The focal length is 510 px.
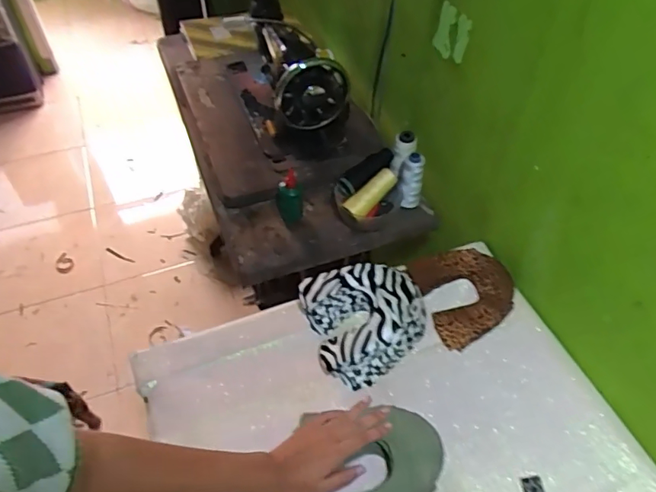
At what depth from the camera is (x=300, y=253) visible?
91.3cm

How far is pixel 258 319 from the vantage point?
796 millimetres

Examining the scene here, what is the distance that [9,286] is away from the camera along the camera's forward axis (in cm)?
163.6

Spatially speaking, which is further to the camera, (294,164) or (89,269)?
(89,269)

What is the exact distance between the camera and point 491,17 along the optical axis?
2.711 ft

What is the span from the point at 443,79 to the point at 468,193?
223mm

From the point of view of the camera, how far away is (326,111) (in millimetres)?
950

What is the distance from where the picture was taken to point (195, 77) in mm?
1165

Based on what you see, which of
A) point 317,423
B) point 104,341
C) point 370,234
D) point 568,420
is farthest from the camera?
point 104,341

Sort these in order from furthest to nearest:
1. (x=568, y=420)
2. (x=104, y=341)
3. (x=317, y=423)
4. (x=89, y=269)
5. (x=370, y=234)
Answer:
(x=89, y=269) > (x=104, y=341) > (x=370, y=234) > (x=568, y=420) > (x=317, y=423)

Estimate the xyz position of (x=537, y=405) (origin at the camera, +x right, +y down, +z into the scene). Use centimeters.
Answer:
(29.8, 22.7, 72.9)

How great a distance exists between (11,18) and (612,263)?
2.40 m

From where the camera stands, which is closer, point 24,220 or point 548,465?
point 548,465

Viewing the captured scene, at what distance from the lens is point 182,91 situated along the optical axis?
1156 millimetres

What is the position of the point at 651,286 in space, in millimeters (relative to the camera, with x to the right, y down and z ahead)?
(385, 49, 611)

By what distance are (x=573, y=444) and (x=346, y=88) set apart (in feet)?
2.25

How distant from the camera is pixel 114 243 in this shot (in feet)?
6.03

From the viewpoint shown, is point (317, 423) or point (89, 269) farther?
point (89, 269)

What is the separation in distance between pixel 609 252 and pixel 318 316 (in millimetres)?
411

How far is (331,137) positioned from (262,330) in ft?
1.55

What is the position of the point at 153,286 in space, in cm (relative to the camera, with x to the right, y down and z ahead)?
(-58.4, 13.6, 171.5)

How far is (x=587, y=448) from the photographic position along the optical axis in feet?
2.26

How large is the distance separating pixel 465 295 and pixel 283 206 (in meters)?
0.35
